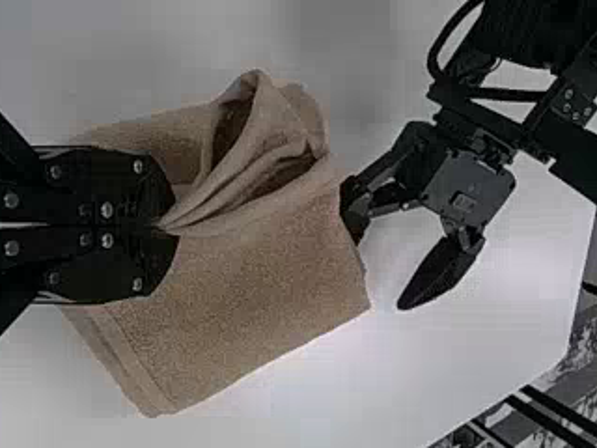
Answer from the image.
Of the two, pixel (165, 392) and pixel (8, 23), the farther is pixel (165, 392).
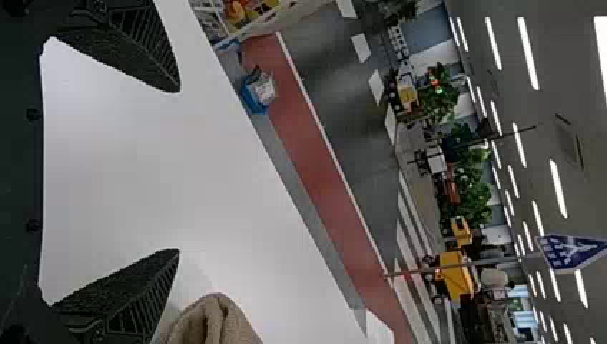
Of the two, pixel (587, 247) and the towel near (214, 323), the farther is pixel (587, 247).
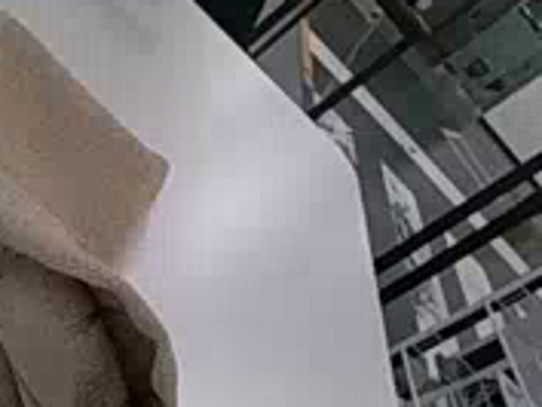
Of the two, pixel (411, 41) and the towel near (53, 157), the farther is pixel (411, 41).
